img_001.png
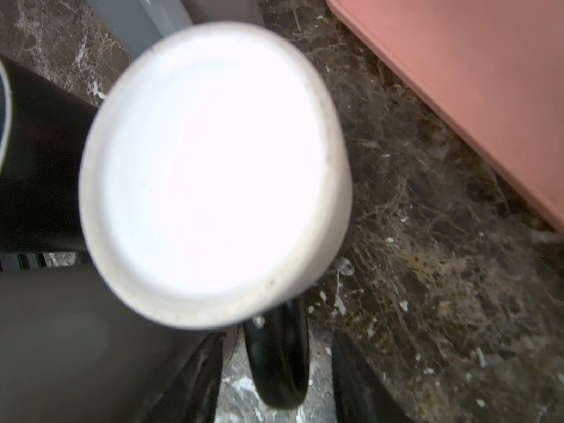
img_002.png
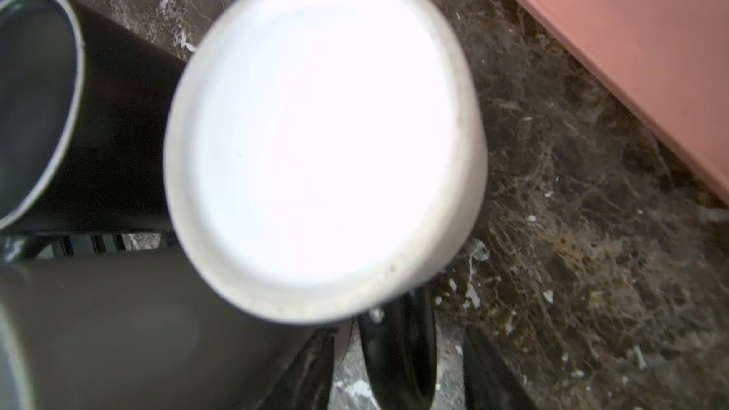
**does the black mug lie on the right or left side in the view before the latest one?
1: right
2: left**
2

